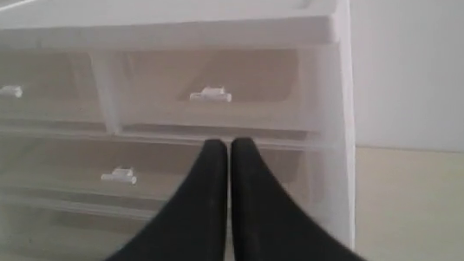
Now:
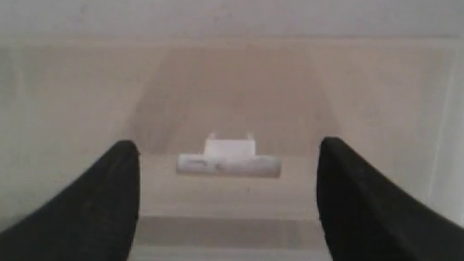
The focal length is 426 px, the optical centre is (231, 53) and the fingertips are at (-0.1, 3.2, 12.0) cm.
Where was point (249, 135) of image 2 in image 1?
[221, 85]
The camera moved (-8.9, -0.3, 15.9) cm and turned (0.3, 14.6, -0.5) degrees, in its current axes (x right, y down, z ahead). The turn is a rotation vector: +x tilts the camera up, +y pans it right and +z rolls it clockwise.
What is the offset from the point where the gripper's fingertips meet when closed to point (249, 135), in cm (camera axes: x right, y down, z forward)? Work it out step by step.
Same point in image 1: (221, 85)
Lens distortion: small
Corrected for the turn = (221, 85) rotated by (-0.3, -14.6, 0.5) degrees = (109, 88)
Parallax in x = 109 − 249 = -140 px
Pixels from centre = 109 − 231 = -122 px
Depth = (focal length × move right − pixels from centre × move ahead) ÷ parallax = (426 × (-8.9) − (-122) × 15.9) ÷ (-140) = (-3791.4 − (-1939.8)) ÷ (-140) = -1851.6 ÷ (-140) = 13.2 cm
Right of the camera = (x − centre x) × depth ÷ focal length = (249 − 231) × 13.2 ÷ 426 = 0.6 cm
Down from the camera = (y − centre y) × depth ÷ focal length = (135 − 53) × 13.2 ÷ 426 = 2.5 cm
Offset = (right, down, depth) − fingertips = (0.6, 2.5, 13.2) − (-0.1, 3.2, 12.0) = (0.7, -0.7, 1.2) cm
Between the fingers? maybe
